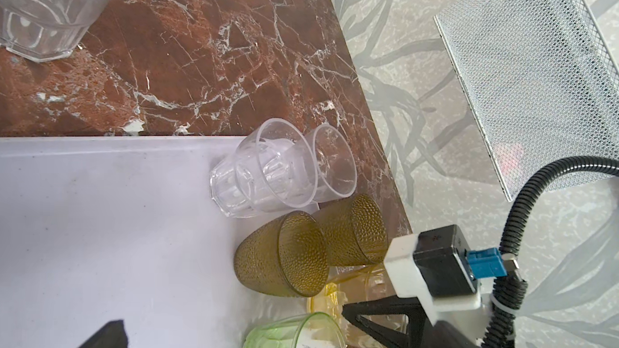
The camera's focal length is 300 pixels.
- In a depth map coloured red for near and blue for far, would the amber tumbler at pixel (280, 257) be bluer than the marble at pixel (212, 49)?
= no
- Suppose the marble gets bumped leftward in the photo. Does that move it toward the centre?
= no
- If this photo were rotated 180 degrees, would the marble end up right of centre?
= yes
